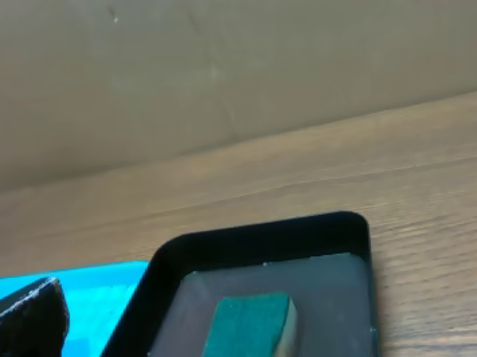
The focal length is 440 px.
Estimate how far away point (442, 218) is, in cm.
38.3
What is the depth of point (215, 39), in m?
0.593
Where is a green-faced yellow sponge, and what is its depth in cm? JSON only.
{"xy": [247, 353], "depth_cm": 26.9}
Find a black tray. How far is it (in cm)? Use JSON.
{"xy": [230, 250], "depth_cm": 39.1}
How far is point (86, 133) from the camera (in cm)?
68.8
